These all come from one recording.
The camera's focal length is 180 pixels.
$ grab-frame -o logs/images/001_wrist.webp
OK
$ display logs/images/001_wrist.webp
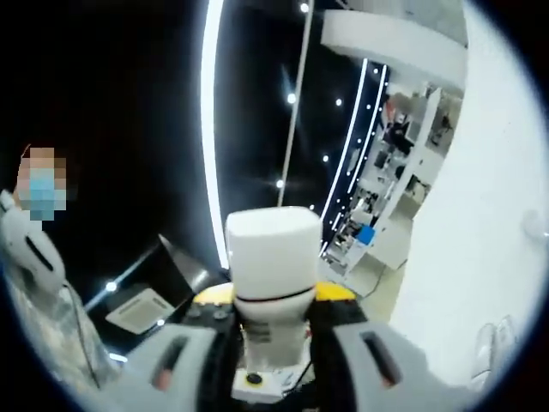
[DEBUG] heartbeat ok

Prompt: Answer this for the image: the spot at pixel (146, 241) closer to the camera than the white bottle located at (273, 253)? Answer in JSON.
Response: {"result": false}

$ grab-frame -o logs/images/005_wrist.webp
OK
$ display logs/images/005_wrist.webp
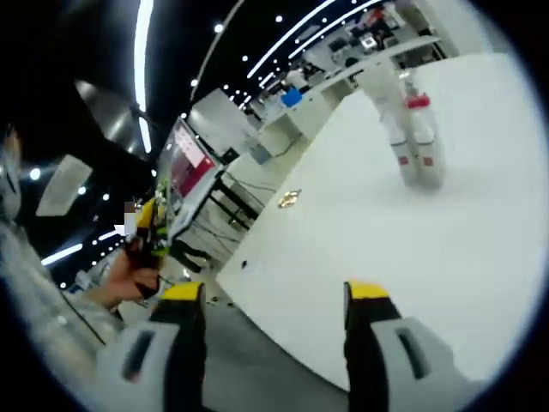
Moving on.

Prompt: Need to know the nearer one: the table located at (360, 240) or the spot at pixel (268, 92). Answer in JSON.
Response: {"result": "table located at (360, 240)"}

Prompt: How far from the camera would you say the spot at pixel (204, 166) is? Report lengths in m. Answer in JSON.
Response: {"result_m": 0.6}

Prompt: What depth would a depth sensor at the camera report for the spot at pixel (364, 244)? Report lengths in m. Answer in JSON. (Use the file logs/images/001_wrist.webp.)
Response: {"result_m": 2.8}

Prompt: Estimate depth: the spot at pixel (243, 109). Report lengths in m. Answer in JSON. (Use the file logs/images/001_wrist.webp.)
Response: {"result_m": 2.0}

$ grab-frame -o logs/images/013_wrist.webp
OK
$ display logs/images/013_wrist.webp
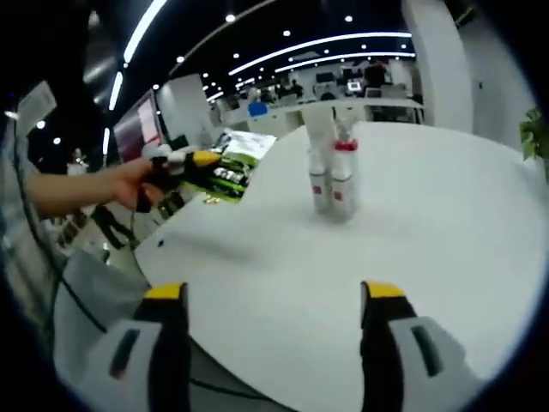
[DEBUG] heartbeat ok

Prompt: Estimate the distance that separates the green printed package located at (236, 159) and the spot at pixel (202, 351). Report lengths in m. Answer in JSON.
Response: {"result_m": 0.3}

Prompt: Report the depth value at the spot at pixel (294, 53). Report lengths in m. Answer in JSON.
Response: {"result_m": 4.3}

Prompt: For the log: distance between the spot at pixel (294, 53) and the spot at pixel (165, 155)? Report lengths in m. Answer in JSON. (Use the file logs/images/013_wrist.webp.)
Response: {"result_m": 6.4}

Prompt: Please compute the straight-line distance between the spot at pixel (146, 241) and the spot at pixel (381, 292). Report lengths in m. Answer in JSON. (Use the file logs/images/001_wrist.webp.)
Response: {"result_m": 3.7}

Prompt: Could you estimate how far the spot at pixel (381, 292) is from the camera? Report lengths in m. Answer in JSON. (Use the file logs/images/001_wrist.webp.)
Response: {"result_m": 2.5}

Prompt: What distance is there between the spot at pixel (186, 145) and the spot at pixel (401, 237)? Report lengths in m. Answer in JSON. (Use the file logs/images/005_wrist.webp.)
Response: {"result_m": 0.7}

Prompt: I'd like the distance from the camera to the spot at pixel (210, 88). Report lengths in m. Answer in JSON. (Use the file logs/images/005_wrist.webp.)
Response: {"result_m": 4.0}

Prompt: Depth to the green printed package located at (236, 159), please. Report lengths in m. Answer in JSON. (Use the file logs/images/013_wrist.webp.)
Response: {"result_m": 0.3}

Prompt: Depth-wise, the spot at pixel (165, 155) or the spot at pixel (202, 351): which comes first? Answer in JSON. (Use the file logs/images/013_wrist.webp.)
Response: {"result": "spot at pixel (202, 351)"}

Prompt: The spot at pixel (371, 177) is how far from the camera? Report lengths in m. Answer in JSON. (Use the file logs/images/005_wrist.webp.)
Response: {"result_m": 0.3}

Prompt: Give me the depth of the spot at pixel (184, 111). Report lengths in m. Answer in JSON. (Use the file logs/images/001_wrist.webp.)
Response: {"result_m": 1.5}

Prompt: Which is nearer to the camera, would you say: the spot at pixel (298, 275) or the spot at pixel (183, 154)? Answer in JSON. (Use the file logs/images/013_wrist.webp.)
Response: {"result": "spot at pixel (298, 275)"}

